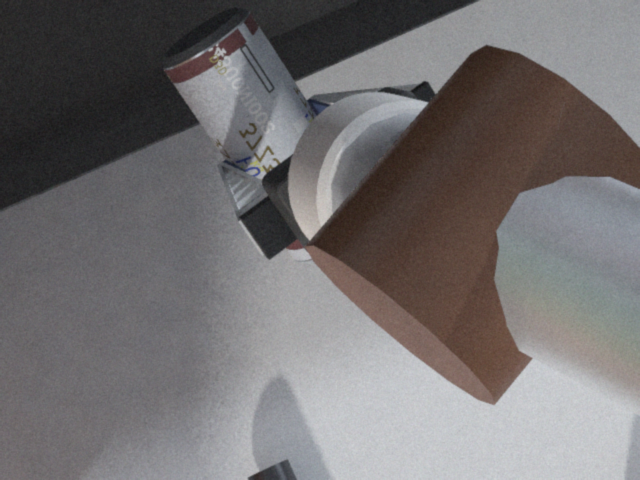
estimated depth of the surface at (332,83): 87.6 centimetres
estimated depth of the surface at (335,203): 52.7 centimetres
estimated depth of the surface at (409,453): 83.5 centimetres
